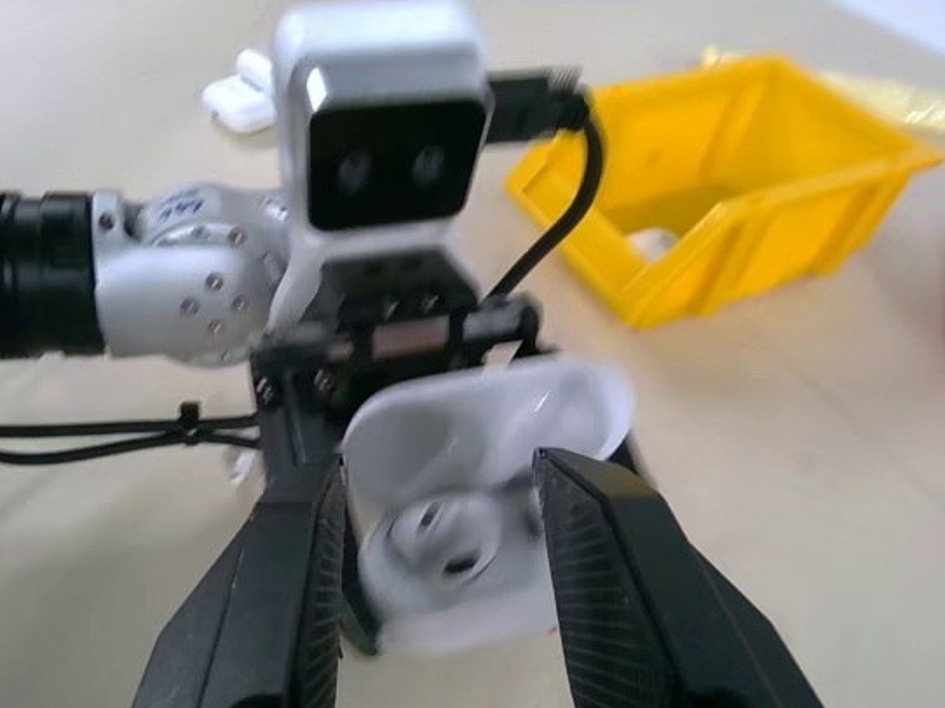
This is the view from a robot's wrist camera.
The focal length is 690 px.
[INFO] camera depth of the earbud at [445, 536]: 0.13 meters
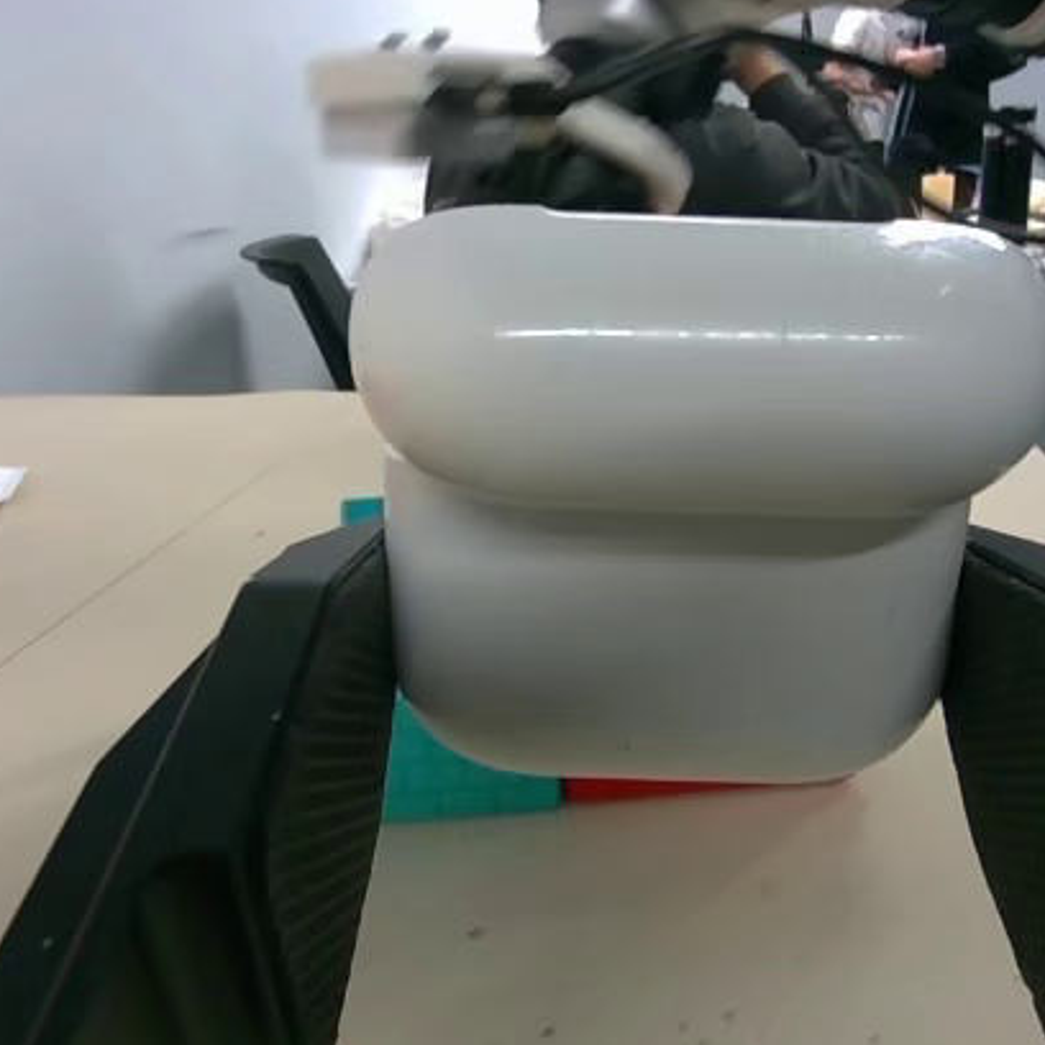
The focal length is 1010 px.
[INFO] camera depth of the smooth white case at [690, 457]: 0.07 meters
